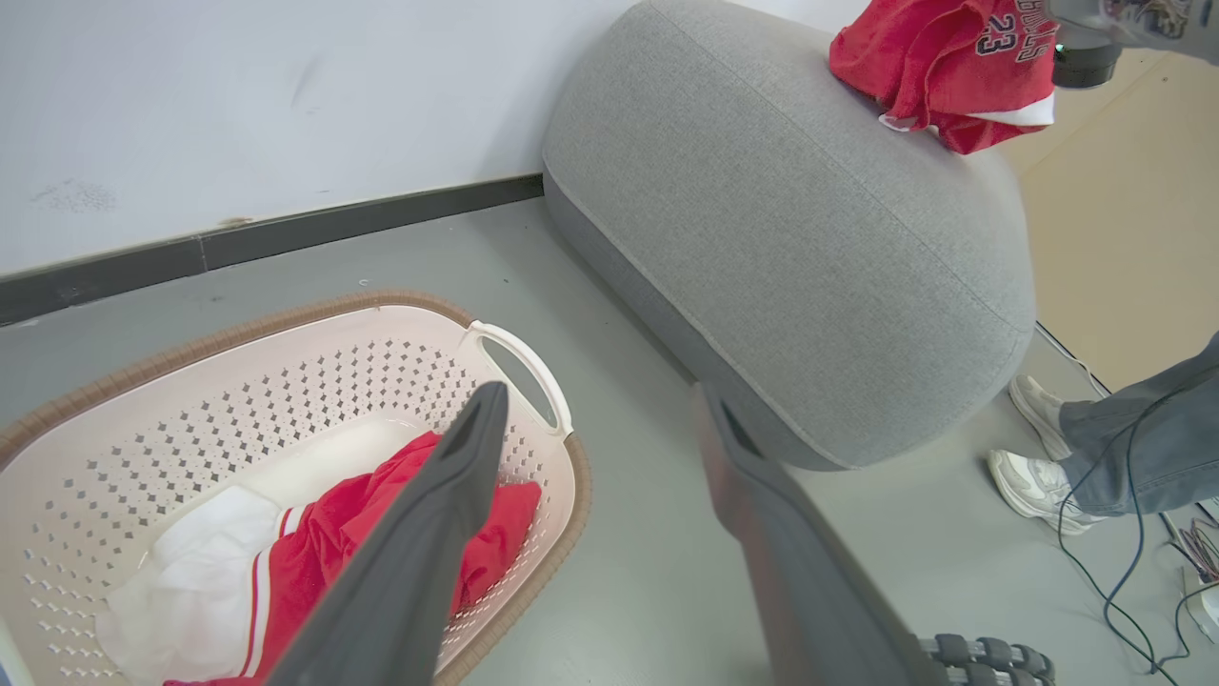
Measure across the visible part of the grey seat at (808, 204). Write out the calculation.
True span ≈ 33.6 cm
Opposite edges: (664, 340), (889, 130)
Span in the image = sqrt((889 - 664)^2 + (340 - 130)^2) = 308 px
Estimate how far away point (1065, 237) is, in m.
1.543
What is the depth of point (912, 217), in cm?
40.7
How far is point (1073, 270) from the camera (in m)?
1.559
